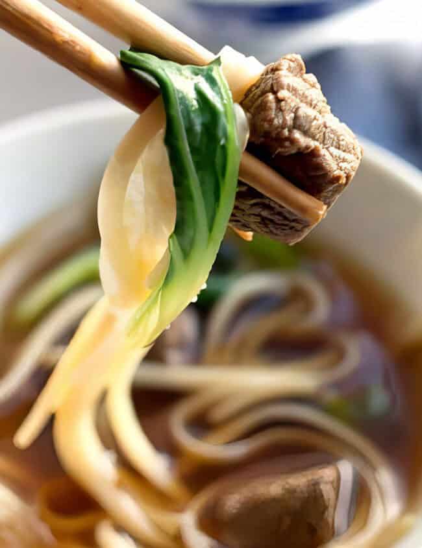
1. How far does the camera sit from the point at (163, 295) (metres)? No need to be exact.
0.21
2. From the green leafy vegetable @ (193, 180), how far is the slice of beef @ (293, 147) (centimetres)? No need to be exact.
2
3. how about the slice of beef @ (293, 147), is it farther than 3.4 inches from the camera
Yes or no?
Yes.
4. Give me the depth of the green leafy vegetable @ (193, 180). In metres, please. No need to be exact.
0.20
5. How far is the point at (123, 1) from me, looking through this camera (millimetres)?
204
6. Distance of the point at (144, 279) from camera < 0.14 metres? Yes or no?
No.
